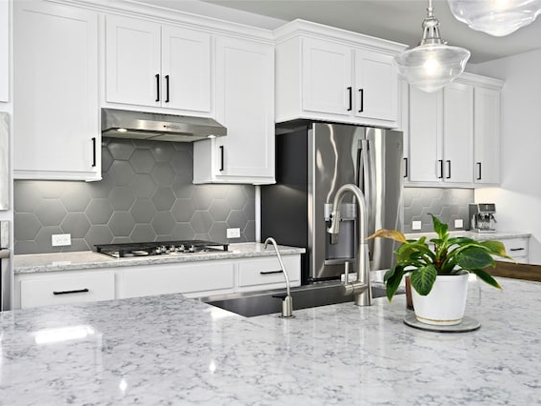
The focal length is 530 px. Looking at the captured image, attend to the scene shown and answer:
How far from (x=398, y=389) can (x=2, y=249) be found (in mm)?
2253

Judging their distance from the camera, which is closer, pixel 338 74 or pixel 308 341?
pixel 308 341

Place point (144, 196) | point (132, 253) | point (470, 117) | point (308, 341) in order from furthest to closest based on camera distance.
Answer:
point (470, 117) > point (144, 196) > point (132, 253) > point (308, 341)

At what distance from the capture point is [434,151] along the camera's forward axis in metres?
5.07

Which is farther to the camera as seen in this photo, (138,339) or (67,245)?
(67,245)

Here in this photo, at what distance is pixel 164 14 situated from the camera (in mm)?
3470

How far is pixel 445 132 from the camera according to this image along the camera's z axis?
16.9 feet

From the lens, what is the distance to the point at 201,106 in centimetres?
365

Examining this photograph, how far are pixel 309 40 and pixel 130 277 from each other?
2.11 metres

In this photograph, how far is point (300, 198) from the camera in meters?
3.85

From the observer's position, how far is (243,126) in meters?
3.85

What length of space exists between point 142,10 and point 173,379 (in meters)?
2.89

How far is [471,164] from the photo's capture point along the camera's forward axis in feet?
17.6

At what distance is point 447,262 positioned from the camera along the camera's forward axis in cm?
143

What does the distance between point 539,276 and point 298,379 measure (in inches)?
69.9

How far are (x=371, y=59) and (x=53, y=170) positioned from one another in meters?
2.54

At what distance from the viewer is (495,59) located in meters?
5.72

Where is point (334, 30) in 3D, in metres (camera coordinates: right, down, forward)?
(0.48, -1.29, 3.97)

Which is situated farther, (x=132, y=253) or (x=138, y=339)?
(x=132, y=253)

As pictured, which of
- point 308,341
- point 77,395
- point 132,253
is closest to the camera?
point 77,395

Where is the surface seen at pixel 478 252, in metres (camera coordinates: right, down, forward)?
(0.54, 0.13, 1.38)

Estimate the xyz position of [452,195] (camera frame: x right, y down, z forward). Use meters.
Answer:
(1.96, -0.08, 5.72)

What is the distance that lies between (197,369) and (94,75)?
8.57 feet
